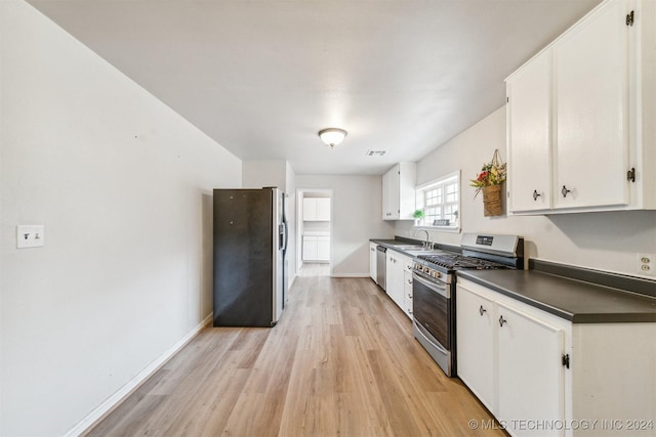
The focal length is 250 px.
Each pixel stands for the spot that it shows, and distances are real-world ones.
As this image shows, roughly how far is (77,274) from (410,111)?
2.91 metres

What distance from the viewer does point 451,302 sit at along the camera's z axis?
2.04 m

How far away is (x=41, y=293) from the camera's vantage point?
134 centimetres

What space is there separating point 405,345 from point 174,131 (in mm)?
3254

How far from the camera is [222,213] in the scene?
317 cm

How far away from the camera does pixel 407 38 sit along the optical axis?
150 centimetres

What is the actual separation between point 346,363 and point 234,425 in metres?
1.04

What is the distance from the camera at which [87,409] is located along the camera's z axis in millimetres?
1597

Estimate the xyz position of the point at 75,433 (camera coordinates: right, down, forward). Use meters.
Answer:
(-1.53, 1.30, 1.51)

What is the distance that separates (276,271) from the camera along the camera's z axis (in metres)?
3.23

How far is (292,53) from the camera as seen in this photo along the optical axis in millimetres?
1634

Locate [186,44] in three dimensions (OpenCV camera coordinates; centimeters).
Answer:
(-88, -108, 155)

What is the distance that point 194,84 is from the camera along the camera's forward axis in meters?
2.02

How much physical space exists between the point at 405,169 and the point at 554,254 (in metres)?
3.03

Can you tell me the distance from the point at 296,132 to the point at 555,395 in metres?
3.06

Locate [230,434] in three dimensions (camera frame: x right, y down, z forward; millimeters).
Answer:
(-606, 1340, 1548)

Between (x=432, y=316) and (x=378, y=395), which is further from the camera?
(x=432, y=316)

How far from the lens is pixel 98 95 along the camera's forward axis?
1.69m

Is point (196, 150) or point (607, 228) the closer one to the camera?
point (607, 228)

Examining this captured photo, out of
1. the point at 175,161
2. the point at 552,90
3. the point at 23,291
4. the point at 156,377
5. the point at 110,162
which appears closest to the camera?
the point at 23,291

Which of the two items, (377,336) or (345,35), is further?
(377,336)

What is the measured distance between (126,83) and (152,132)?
1.32 ft

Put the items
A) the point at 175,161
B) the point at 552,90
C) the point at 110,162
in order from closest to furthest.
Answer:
the point at 552,90 → the point at 110,162 → the point at 175,161
